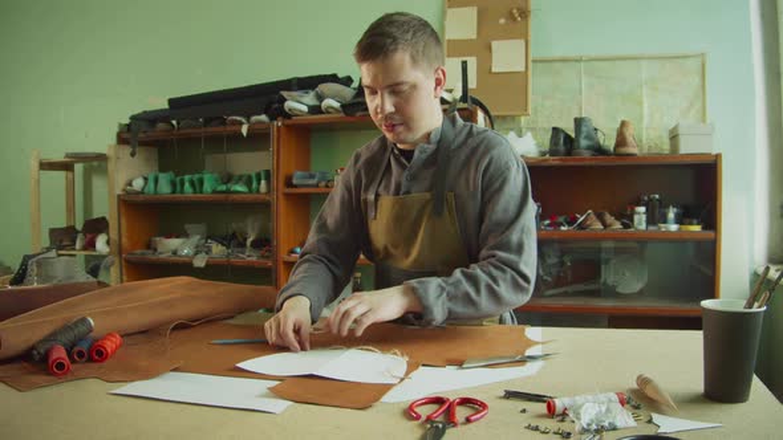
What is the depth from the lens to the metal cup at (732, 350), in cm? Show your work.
Edges: (732, 299), (732, 403)
True span across the view: about 14.6 cm
Apparent span = 403 - 299 = 104 px
Focal length: about 550 px
Depth = focal length * true span / apparent span = 550 * 14.6 / 104 = 77.2 cm
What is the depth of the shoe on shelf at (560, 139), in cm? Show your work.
Edges: (560, 127), (560, 156)
True span across the view: about 14.0 cm
Apparent span = 156 - 127 = 29 px
Depth = focal length * true span / apparent span = 550 * 14.0 / 29 = 265.5 cm
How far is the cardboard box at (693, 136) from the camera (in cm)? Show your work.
Edges: (668, 137), (713, 137)
True span across the view: about 20.0 cm
Apparent span = 713 - 668 = 45 px
Depth = focal length * true span / apparent span = 550 * 20.0 / 45 = 244.4 cm
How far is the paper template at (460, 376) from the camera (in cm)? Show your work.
Edges: (381, 401), (541, 343)
True span across the view: about 27.2 cm
Apparent span = sqrt((541 - 381)^2 + (401 - 343)^2) = 170 px
Depth = focal length * true span / apparent span = 550 * 27.2 / 170 = 88.0 cm
